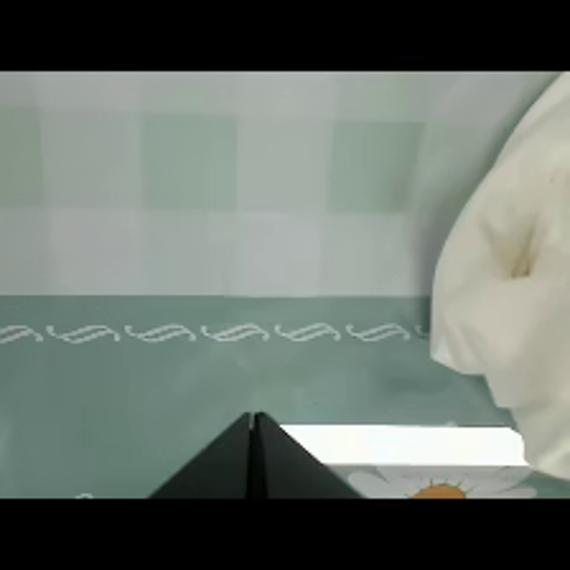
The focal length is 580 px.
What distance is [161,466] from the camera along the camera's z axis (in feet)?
1.066

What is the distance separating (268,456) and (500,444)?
0.232m

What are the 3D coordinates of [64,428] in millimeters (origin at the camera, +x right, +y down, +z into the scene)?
(-96, 59, 307)

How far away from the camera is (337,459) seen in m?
0.330

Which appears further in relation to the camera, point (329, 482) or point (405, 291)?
point (405, 291)

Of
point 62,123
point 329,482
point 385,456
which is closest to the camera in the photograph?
point 329,482

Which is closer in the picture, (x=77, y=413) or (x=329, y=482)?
(x=329, y=482)

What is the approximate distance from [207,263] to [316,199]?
59mm

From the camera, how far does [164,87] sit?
0.241 meters

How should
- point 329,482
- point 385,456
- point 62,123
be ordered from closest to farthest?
point 329,482 → point 62,123 → point 385,456

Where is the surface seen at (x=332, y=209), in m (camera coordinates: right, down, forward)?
(0.040, -0.050, 0.274)

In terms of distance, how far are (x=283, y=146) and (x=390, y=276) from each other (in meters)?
0.086

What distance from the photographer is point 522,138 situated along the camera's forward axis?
0.260 m

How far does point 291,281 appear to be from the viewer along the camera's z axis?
11.31 inches

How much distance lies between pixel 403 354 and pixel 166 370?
0.126m

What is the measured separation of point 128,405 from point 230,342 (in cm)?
6.5

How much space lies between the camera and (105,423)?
1.013ft

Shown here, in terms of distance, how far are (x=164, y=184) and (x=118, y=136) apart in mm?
28

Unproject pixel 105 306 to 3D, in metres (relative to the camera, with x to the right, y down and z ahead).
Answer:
(-0.068, -0.005, 0.281)

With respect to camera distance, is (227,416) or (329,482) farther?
(227,416)

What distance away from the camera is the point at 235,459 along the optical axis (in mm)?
152

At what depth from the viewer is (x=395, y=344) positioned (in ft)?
1.016

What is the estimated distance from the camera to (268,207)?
269mm
